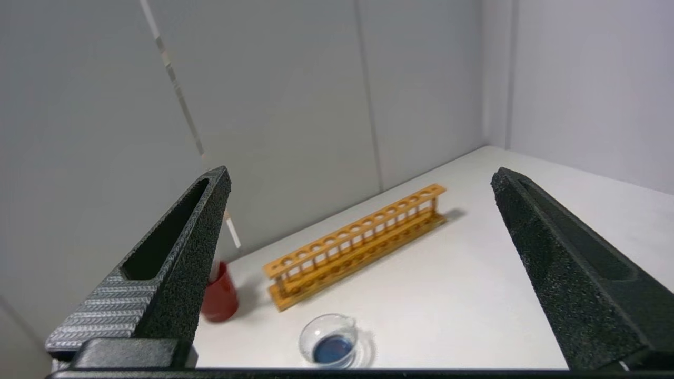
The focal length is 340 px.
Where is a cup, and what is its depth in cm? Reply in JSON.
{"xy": [220, 297], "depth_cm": 60.4}
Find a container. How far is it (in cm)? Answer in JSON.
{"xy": [331, 341], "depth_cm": 52.8}
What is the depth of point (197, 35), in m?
0.597
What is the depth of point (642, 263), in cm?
54.6
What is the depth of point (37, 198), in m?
0.576
